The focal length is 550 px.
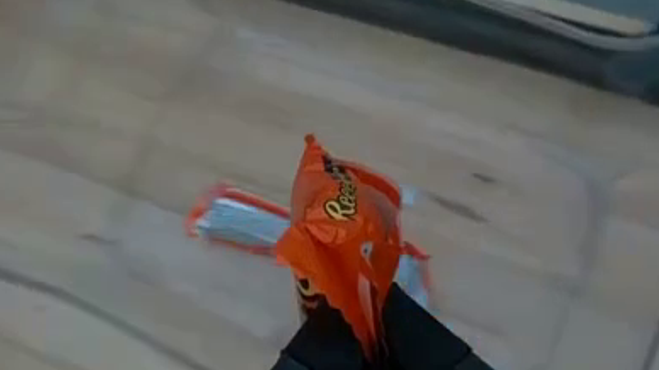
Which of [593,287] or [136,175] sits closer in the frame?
[593,287]

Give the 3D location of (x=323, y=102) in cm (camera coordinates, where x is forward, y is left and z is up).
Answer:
(29.2, 0.4, 4.3)

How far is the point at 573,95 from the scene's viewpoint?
28.4cm

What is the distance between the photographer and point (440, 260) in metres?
0.269

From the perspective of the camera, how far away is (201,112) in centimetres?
29.5

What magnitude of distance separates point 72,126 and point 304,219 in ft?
0.814

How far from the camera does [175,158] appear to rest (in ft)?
0.948

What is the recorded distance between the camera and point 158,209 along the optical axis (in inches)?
11.13

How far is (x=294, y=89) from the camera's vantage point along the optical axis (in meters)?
0.295

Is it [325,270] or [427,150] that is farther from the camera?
[427,150]

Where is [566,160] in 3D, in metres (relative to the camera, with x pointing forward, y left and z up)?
(0.277, -0.115, 0.012)

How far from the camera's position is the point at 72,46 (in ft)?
1.019

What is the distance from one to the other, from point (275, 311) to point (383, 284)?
18.4 cm

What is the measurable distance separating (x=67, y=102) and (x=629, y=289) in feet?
0.994

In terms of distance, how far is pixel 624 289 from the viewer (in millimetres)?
260

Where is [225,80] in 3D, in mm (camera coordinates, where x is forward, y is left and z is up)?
(298, 57, 56)

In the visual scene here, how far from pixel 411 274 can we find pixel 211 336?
102 mm

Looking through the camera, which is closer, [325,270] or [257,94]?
[325,270]

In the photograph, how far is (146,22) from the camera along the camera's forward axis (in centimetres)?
31.1

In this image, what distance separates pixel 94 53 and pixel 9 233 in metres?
0.110

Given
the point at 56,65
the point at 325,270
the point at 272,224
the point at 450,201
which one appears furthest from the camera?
the point at 56,65

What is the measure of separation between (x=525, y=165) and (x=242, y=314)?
157 mm

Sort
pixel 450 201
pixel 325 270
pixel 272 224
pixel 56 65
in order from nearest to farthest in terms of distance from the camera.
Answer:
1. pixel 325 270
2. pixel 272 224
3. pixel 450 201
4. pixel 56 65
